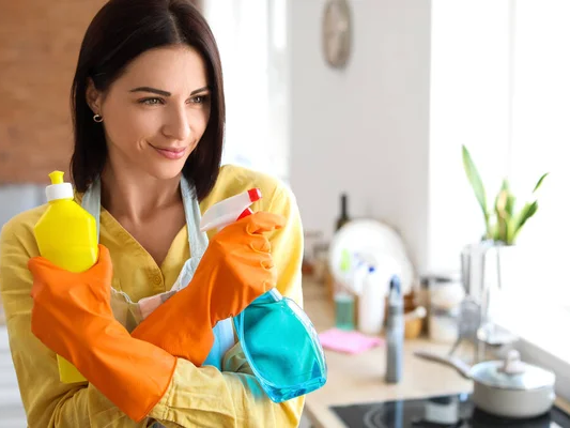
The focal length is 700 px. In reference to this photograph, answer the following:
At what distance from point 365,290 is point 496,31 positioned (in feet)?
2.66

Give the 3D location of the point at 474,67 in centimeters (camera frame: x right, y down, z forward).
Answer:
(53, -41, 196)

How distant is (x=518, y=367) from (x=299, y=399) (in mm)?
606

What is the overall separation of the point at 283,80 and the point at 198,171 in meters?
2.78

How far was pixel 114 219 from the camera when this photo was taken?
3.56 ft

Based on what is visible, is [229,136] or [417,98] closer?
[417,98]

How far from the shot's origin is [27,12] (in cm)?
534

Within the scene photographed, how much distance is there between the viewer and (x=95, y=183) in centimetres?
112

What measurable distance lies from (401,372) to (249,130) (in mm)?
3199

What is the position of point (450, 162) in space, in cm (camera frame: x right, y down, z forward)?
(47, -15, 199)

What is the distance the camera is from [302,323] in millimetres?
924

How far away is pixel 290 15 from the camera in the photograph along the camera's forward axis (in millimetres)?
3204

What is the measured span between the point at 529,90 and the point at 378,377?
2.93 feet

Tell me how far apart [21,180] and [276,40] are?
8.73 feet

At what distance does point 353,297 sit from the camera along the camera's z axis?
2.10m

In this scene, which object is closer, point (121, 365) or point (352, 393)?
point (121, 365)

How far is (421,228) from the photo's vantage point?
206cm

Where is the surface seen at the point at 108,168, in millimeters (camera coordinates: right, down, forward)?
(-289, -74, 1133)

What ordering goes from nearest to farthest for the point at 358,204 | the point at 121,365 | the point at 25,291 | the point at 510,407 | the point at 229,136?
the point at 121,365
the point at 25,291
the point at 510,407
the point at 358,204
the point at 229,136

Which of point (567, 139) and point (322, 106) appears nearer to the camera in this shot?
point (567, 139)

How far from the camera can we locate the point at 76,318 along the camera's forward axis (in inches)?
33.2

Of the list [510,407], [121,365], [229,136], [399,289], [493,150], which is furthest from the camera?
[229,136]

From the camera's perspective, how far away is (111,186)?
3.72 feet
